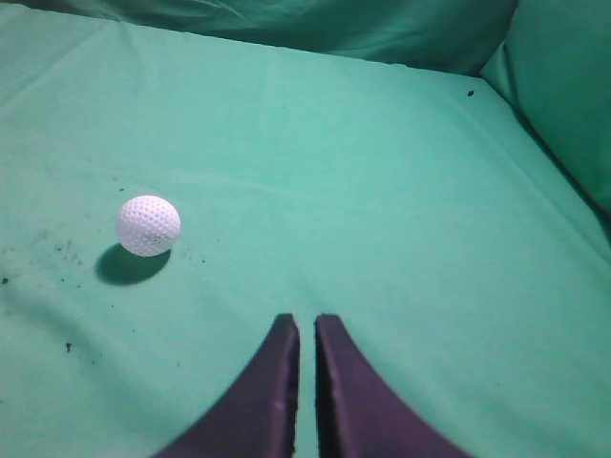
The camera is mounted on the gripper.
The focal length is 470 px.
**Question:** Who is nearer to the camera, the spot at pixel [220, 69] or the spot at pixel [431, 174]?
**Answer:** The spot at pixel [431, 174]

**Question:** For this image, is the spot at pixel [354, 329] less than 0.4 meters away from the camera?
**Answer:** Yes

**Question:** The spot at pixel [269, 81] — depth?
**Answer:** About 0.562 meters

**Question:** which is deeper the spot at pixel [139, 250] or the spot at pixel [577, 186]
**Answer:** The spot at pixel [577, 186]

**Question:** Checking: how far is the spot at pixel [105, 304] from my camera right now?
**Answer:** About 0.275 meters

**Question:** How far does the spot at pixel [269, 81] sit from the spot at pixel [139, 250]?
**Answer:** About 0.330 meters

